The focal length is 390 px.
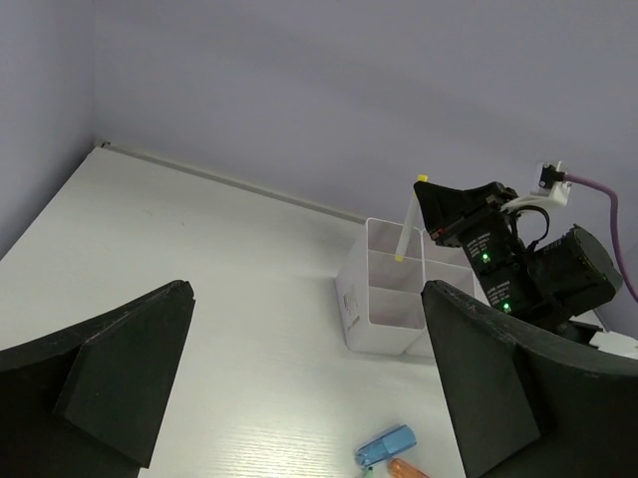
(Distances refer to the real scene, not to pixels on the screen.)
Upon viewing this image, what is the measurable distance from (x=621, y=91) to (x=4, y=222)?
3.163ft

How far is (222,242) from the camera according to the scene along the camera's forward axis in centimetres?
62.2

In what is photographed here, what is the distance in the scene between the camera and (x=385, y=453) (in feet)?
1.505

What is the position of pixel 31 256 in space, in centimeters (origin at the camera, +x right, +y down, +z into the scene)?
(-36.4, 1.5, 48.3)

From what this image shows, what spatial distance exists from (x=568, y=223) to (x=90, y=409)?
981 millimetres

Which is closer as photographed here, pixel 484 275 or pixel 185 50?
pixel 484 275

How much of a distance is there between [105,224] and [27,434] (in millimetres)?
561

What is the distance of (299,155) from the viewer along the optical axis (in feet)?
2.430

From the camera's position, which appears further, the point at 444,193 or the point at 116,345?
the point at 444,193

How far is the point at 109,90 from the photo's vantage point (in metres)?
0.653

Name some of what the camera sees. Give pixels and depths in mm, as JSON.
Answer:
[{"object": "organizer", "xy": [382, 310], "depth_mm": 571}]

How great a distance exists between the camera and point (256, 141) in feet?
2.365

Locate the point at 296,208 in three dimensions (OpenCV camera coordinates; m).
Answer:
(-0.049, -0.069, 0.757)

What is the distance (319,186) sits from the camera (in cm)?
78.8

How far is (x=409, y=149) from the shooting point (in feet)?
2.411

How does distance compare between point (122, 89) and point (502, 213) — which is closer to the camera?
point (502, 213)

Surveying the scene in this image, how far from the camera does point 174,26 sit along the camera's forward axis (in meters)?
0.590

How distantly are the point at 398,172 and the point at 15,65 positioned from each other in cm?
59.9
